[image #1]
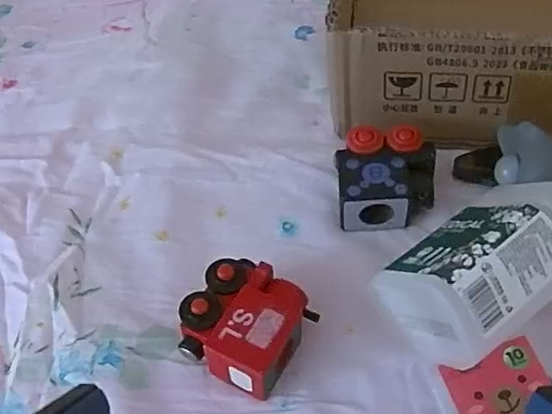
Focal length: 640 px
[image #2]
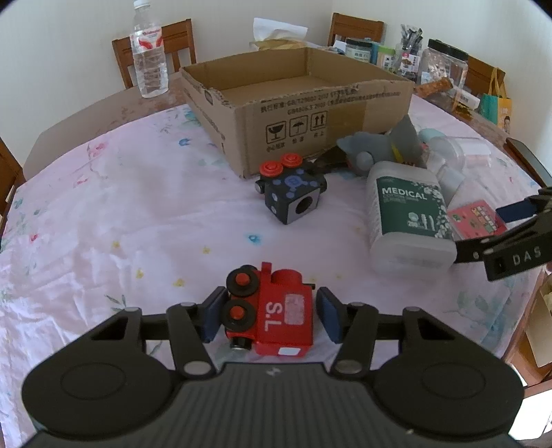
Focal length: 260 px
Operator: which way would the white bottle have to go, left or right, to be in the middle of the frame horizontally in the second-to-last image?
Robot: left
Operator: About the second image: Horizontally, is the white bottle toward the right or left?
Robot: left
